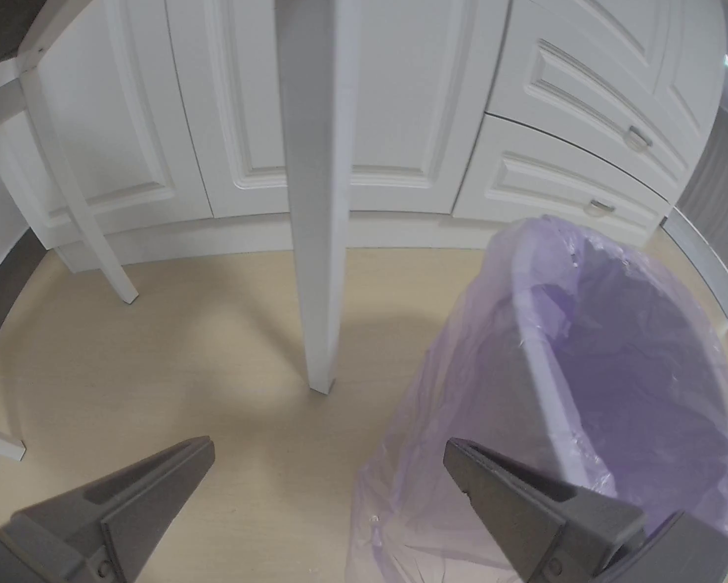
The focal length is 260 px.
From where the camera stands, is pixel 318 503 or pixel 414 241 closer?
pixel 318 503

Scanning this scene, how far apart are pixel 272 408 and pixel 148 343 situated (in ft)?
0.724

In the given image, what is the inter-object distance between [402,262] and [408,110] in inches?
9.98

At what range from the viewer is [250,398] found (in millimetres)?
270

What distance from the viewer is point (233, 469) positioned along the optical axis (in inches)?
8.37

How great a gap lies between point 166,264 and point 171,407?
0.944 ft

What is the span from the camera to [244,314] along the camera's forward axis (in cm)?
35.2

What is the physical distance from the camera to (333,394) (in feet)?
0.961

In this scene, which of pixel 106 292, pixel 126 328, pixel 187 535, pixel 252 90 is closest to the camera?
pixel 187 535

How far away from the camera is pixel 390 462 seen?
246 mm

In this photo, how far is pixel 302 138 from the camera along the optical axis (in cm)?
9.4

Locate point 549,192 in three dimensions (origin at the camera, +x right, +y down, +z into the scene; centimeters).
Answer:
(36.5, -19.8, 43.6)

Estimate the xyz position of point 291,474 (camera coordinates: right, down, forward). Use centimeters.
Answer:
(-7.2, 19.2, 22.2)

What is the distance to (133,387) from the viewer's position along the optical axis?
244 mm

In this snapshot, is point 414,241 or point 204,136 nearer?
point 204,136

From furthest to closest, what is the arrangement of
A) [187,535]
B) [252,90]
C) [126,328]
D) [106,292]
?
[106,292] → [126,328] → [252,90] → [187,535]

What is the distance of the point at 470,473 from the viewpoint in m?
0.072

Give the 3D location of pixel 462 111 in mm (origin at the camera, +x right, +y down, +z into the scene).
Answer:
(143, -252, 315)

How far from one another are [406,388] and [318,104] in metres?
0.305

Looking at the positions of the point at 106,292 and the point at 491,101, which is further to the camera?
the point at 106,292

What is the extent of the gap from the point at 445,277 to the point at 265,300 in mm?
317

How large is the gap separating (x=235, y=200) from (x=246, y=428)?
0.321m

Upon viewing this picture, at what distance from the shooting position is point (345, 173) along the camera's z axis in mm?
113
